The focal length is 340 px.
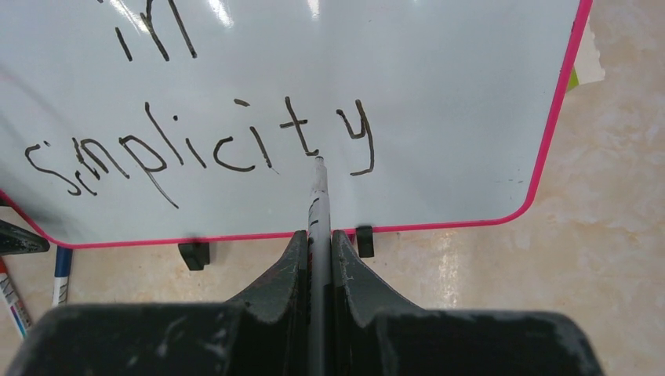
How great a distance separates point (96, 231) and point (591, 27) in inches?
18.75

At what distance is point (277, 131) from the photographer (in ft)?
0.730

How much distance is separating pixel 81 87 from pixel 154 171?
0.227 feet

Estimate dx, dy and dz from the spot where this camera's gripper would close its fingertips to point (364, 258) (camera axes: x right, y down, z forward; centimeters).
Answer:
(3.2, 4.1, 15.3)

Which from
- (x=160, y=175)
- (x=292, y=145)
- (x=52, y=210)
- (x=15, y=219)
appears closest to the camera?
(x=292, y=145)

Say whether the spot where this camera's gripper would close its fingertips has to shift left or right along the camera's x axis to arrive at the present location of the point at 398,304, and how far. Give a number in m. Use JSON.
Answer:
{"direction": "right", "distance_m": 0.018}

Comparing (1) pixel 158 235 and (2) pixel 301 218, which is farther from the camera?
(1) pixel 158 235

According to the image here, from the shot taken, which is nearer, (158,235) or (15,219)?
(158,235)

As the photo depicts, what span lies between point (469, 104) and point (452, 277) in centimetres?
15.4

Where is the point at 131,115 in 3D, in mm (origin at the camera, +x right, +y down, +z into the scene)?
(-131, -48, 218)

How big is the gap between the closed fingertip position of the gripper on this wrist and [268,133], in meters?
0.102

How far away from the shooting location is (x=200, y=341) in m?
0.031

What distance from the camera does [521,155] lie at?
0.750ft

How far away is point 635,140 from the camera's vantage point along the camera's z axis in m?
0.286

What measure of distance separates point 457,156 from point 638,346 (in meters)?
0.222

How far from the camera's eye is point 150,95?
20.7 cm

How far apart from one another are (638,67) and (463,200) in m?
0.206

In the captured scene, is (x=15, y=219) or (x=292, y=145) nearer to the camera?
(x=292, y=145)

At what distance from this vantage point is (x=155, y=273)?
32.2 cm

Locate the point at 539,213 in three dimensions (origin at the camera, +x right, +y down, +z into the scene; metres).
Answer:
(0.177, 0.020, 0.288)

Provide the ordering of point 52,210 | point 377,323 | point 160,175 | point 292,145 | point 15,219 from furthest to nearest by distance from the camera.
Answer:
point 15,219 → point 52,210 → point 160,175 → point 292,145 → point 377,323

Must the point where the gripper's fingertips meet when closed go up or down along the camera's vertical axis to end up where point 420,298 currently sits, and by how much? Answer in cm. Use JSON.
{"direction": "down", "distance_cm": 7.3}

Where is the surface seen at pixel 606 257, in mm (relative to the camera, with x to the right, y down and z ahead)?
(227, 56, 278)

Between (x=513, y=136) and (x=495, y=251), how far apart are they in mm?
114

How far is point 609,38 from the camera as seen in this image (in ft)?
0.975

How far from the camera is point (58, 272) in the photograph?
0.322m

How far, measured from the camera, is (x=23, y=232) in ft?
0.921
